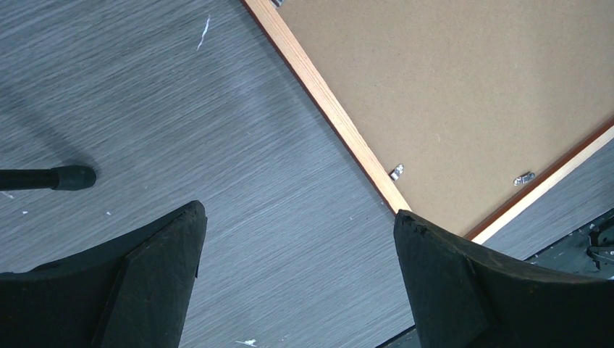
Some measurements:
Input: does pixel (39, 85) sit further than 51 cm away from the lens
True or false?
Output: False.
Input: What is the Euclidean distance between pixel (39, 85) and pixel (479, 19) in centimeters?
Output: 34.5 cm.
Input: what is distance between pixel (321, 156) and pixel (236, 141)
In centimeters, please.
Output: 7.6 cm.
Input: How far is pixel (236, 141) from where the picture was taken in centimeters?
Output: 25.8 cm.
